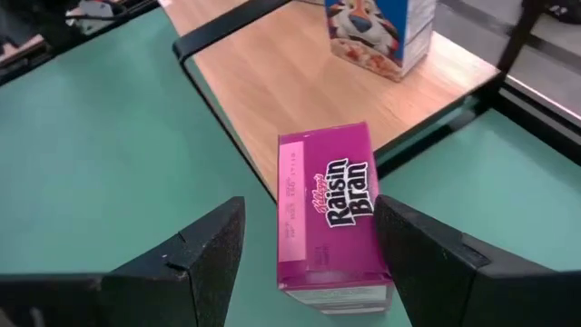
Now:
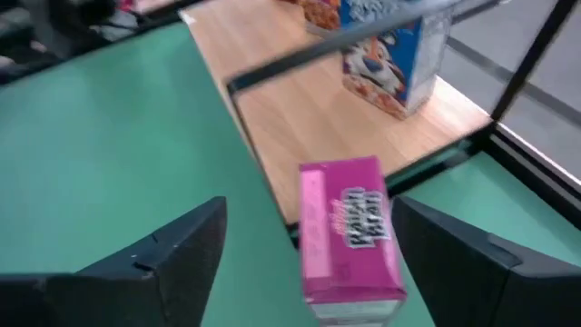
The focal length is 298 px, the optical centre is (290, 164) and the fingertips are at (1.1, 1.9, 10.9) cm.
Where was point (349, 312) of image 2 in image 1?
[336, 298]
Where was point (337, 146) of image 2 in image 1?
[330, 118]
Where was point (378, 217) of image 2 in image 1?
[362, 191]
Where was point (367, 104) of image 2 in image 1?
[359, 70]
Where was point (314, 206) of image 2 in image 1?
[292, 182]
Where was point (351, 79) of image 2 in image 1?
[340, 43]
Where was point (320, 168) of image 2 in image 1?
[302, 139]
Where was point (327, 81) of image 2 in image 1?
[314, 50]
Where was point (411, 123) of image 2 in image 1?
[409, 85]
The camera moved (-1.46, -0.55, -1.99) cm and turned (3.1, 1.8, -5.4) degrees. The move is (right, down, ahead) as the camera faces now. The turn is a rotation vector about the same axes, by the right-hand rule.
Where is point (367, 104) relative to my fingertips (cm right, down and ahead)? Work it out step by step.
In image 1: (359, 70)
Lens distortion: small
Without the rotation = (359, 70) rotated by (-3.1, -1.8, 5.4) degrees = (356, 94)
Parallax in x = 356 − 367 = -11 px
Pixels from centre = 356 − 290 = 66 px
Depth = (focal length × move right − pixels from centre × move ahead) / parallax = (298 × (-1.46) − 66 × (-1.99)) / (-11) = (-435.08 − (-131.34)) / (-11) = -303.74 / (-11) = 27.6 cm
Right of the camera = (x − centre x) × depth / focal length = (367 − 290) × 27.6 / 298 = 7.1 cm
Down from the camera = (y − centre y) × depth / focal length = (104 − 164) × 27.6 / 298 = -5.6 cm
From the fingertips = (right, down, depth) − fingertips = (7.1, -5.6, 27.6) − (1.1, 1.9, 10.9) = (6.0, -7.5, 16.7) cm
Is that point where the fingertips would close? no
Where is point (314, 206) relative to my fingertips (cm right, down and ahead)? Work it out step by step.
In image 1: (292, 182)
Lens distortion: small
Without the rotation = (292, 182) rotated by (-3.1, -1.8, 5.4) degrees = (280, 198)
Parallax in x = 280 − 314 = -34 px
Pixels from centre = 280 − 290 = -10 px
Depth = (focal length × move right − pixels from centre × move ahead) / parallax = (298 × (-1.46) − (-10) × (-1.99)) / (-34) = (-435.08 − 19.9) / (-34) = -454.98 / (-34) = 13.4 cm
Right of the camera = (x − centre x) × depth / focal length = (314 − 290) × 13.4 / 298 = 1.1 cm
Down from the camera = (y − centre y) × depth / focal length = (206 − 164) × 13.4 / 298 = 1.9 cm
From the fingertips = (right, down, depth) − fingertips = (1.1, 1.9, 13.4) − (1.1, 1.9, 10.9) = (0.0, 0.0, 2.5) cm
Is that point where the fingertips would close? no
